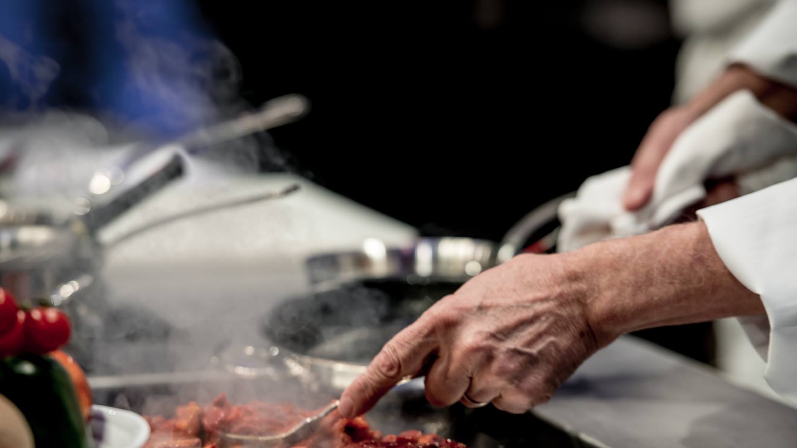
farther from camera: the white cloth towel or the metal spatula? Reply in plain English.
Answer: That's the white cloth towel.
